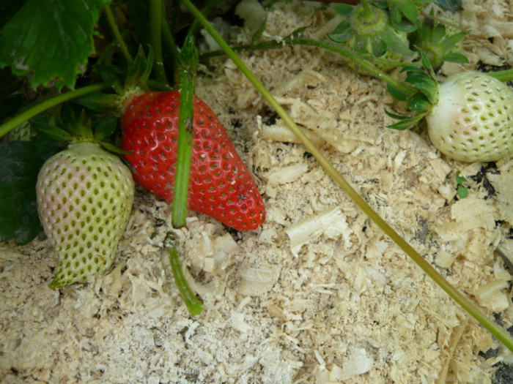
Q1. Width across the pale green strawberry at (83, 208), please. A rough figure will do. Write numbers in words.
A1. twenty-six millimetres

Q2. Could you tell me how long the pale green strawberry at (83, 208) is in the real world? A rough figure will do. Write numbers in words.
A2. thirty-nine millimetres

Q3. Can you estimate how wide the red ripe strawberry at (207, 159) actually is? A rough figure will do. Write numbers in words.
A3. twenty-seven millimetres

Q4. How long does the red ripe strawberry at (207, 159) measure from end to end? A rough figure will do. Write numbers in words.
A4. fifty-two millimetres

